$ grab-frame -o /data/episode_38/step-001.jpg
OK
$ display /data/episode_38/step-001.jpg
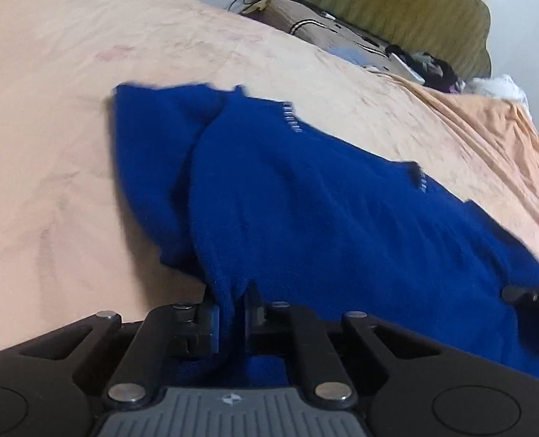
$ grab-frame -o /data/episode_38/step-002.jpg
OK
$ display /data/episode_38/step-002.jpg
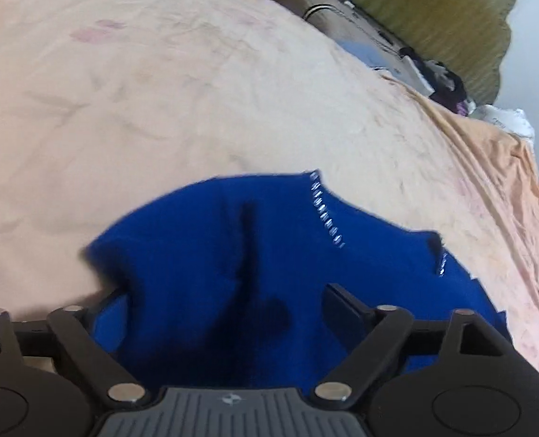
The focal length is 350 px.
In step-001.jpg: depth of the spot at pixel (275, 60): 45 centimeters
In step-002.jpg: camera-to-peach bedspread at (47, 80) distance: 16 centimeters
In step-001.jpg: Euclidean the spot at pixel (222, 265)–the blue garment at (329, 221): 7 centimeters
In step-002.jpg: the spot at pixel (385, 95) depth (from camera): 55 centimeters
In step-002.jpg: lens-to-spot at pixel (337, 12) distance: 90 centimeters
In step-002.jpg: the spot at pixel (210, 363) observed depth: 13 centimeters
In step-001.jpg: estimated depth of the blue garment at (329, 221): 19 centimeters
